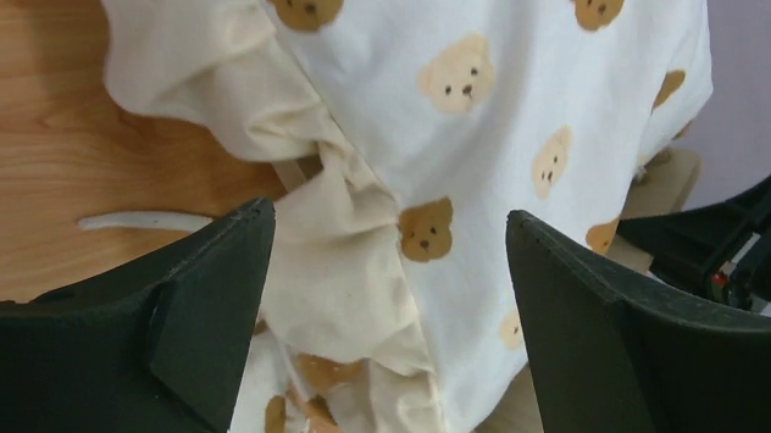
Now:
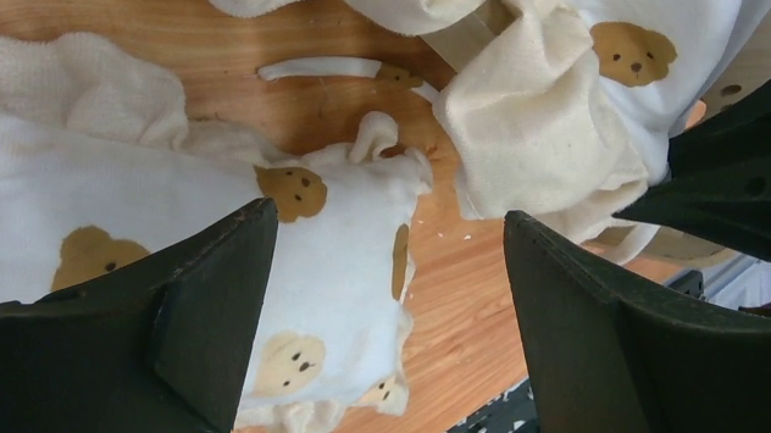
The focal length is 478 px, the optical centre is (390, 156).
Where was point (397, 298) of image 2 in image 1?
out of view
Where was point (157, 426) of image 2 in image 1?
on the gripper
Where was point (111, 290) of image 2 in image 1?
on the gripper
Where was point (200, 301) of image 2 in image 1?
on the gripper
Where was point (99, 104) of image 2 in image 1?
out of view
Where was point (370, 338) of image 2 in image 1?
out of view
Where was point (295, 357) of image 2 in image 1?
out of view
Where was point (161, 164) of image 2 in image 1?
hidden
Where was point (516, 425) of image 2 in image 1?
out of view
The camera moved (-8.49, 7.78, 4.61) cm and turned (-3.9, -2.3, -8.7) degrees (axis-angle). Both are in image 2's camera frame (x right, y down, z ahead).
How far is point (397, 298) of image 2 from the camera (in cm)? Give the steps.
Same point in image 1: out of view, so can't triangulate
Depth ~ 24.7 cm
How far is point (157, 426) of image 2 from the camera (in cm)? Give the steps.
Same point in image 1: it moves with the camera, so can't triangulate
Depth ~ 8.0 cm
